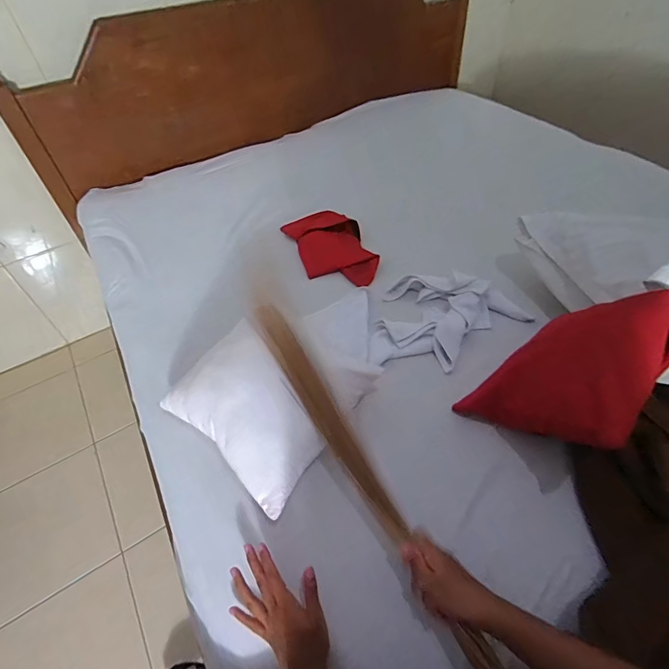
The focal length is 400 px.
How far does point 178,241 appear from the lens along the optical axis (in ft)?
3.782

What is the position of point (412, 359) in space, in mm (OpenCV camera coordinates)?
(148, 47, 752)

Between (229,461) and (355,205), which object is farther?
(355,205)

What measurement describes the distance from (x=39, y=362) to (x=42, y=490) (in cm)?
65.9

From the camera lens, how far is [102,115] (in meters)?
1.248

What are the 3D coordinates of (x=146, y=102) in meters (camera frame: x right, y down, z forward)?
(-0.608, -0.748, 1.285)

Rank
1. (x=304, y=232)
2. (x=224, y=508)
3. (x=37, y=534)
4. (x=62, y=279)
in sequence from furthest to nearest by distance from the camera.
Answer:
(x=62, y=279) > (x=37, y=534) > (x=304, y=232) > (x=224, y=508)

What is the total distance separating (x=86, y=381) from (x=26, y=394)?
9.76 inches

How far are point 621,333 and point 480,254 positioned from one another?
1.918 ft

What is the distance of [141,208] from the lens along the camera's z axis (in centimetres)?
124.2

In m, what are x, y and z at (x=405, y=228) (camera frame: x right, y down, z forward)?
(0.223, -0.335, 1.253)

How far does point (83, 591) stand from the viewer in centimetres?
106.0

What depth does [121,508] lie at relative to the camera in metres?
1.217

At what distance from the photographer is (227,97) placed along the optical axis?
135.8cm

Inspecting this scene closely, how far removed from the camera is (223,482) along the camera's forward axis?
63.5cm

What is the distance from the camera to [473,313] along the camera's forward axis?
81.5cm

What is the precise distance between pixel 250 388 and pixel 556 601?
497 millimetres

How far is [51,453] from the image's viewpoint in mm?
1369

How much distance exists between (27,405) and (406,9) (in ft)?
6.956

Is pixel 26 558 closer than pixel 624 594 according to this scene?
No

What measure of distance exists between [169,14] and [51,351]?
51.83 inches

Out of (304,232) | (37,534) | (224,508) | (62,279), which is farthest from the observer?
(62,279)

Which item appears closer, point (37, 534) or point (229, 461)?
point (229, 461)
